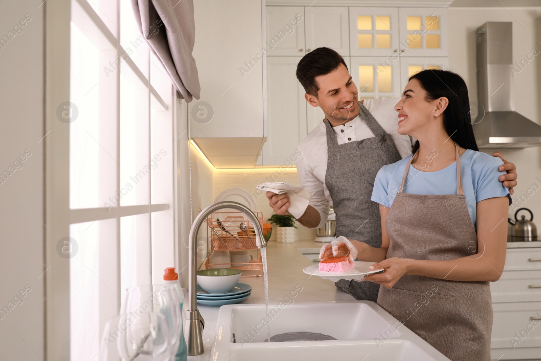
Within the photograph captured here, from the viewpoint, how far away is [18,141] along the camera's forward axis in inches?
14.2

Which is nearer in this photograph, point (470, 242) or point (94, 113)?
point (94, 113)

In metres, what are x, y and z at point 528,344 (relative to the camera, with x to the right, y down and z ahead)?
(1.88, 1.20, 2.62)

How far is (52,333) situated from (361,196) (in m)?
1.16

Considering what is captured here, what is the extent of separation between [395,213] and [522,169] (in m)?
2.64

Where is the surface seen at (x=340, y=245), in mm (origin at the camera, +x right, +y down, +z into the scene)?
(216, 199, 1101)

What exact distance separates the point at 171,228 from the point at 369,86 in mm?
2108

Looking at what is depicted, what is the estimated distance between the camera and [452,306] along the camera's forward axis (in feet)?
3.39

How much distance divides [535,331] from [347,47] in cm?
251

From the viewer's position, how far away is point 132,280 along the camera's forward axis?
0.98m

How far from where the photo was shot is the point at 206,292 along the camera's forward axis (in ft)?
4.09

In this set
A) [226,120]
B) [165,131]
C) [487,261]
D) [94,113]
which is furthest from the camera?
[226,120]

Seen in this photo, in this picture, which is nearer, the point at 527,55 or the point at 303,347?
the point at 303,347

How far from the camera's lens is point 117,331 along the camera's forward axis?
47cm

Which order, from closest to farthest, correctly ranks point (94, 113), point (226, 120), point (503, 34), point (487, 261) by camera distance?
point (94, 113), point (487, 261), point (226, 120), point (503, 34)

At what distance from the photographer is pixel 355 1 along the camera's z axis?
2.80m

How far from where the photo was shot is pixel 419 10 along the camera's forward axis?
2811 millimetres

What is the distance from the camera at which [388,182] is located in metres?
1.29

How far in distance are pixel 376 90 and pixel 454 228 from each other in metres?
1.96

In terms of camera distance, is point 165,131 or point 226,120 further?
point 226,120

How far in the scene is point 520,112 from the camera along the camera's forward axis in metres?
3.12

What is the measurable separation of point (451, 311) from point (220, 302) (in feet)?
2.29

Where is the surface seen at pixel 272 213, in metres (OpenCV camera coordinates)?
(0.01, 0.30, 3.19)
